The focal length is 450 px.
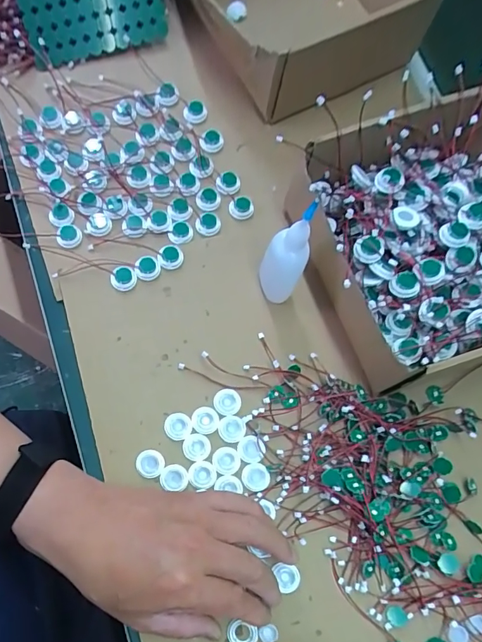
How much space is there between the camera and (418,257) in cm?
41.7

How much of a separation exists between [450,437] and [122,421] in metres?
0.276

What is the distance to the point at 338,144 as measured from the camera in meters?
0.428

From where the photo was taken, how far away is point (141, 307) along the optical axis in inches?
15.91

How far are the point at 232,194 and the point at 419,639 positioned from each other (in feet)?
1.355

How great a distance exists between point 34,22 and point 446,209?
1.403 ft

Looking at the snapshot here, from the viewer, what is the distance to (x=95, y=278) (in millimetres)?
404

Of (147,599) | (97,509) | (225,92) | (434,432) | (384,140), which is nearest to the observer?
(147,599)

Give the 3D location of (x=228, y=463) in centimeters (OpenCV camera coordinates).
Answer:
(-1.0, 11.8, 35.4)

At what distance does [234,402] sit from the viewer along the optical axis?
0.379 metres

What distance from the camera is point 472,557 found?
35.3 cm

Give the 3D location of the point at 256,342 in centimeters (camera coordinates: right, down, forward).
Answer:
(1.2, 2.4, 40.8)

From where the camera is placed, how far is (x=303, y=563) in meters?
0.332

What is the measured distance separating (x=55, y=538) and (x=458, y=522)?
1.035 ft

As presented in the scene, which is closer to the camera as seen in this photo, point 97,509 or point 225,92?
point 97,509

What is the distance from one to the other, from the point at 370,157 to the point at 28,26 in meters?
0.357

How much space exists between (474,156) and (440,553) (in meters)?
0.344

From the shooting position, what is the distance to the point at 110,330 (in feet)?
1.274

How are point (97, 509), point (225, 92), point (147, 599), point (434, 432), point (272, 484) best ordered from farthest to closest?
point (225, 92) → point (434, 432) → point (272, 484) → point (97, 509) → point (147, 599)

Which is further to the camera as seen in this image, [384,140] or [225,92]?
[225,92]

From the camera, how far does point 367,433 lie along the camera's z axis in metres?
0.380

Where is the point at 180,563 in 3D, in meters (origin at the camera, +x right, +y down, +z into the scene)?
(-0.038, 0.155, 0.258)

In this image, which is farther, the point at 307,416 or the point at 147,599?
the point at 307,416
